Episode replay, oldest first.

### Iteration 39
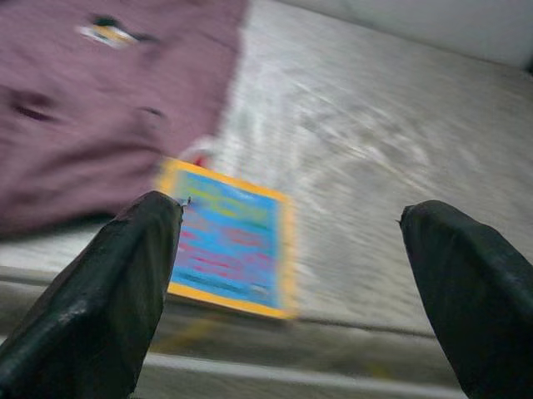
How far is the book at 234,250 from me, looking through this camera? The camera sees the book at 234,250 at a depth of 0.357 m.
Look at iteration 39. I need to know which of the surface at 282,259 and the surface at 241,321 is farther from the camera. Comparing how far the surface at 282,259 and the surface at 241,321 are from the camera, the farther is the surface at 282,259.

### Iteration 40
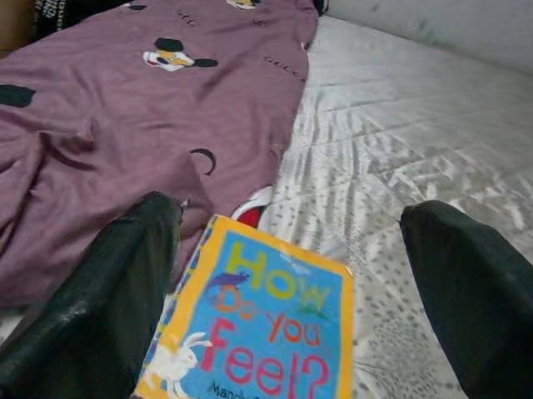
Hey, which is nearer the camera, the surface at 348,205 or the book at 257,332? Depth-wise, of the surface at 348,205 and the book at 257,332, the nearer is the book at 257,332.
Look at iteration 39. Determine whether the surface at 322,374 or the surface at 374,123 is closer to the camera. Depth-wise, of the surface at 322,374 and the surface at 374,123, the nearer is the surface at 322,374.
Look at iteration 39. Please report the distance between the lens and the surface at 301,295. From the look of it, the surface at 301,295 is 0.351 m from the camera.
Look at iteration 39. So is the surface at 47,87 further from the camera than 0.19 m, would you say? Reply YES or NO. YES
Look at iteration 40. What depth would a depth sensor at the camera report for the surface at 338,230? The estimated depth of the surface at 338,230 from the camera is 0.426 m.
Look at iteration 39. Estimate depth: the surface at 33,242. The depth of the surface at 33,242 is 0.322 m.
